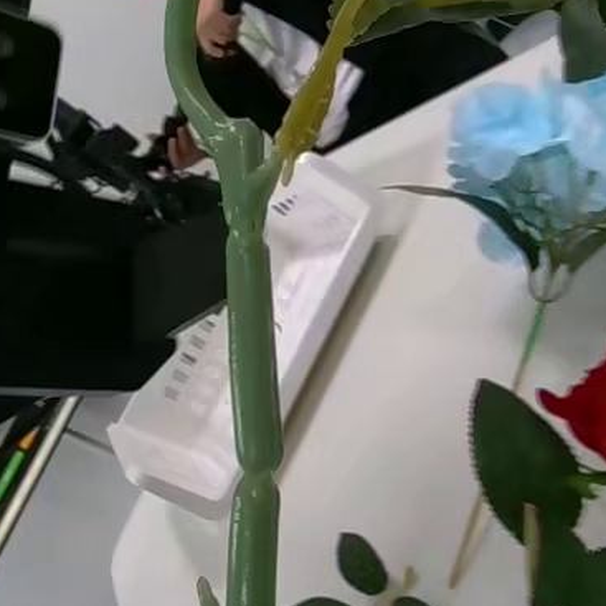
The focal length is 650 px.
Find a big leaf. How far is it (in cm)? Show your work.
Location: (512, 454)
Endpoints: (495, 384), (543, 514)
Size in pixels = √((543 − 495)² + (514 − 384)²) = 139 px
Actual size ≈ 5.7 cm
Distance = focal length × actual size / size in pixels = 650 × 5.7 / 139 = 26.7 cm
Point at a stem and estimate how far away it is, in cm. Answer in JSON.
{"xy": [476, 520], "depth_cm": 36.1}
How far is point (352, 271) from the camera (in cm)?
63.3
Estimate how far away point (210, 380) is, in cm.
86.4
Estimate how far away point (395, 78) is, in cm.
134.5
